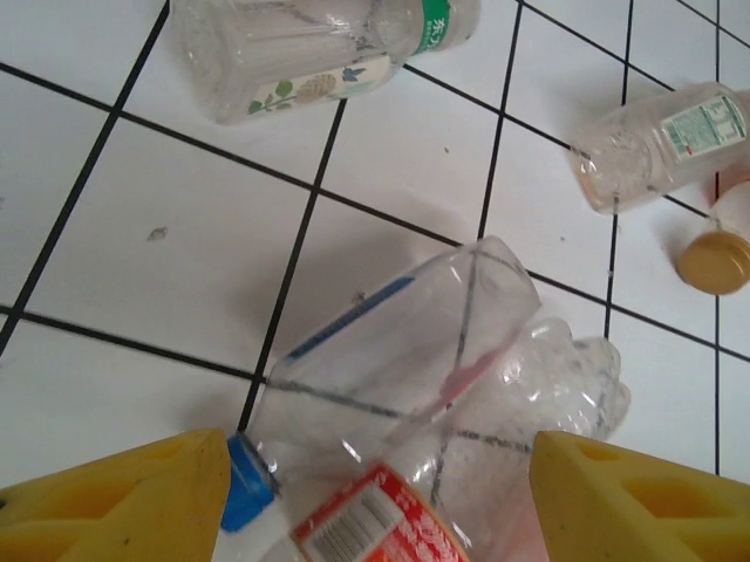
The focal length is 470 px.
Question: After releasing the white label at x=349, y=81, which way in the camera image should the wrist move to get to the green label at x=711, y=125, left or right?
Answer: right

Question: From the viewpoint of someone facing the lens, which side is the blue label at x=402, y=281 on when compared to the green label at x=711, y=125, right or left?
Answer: right

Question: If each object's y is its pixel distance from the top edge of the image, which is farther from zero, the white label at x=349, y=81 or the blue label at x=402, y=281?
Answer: the blue label

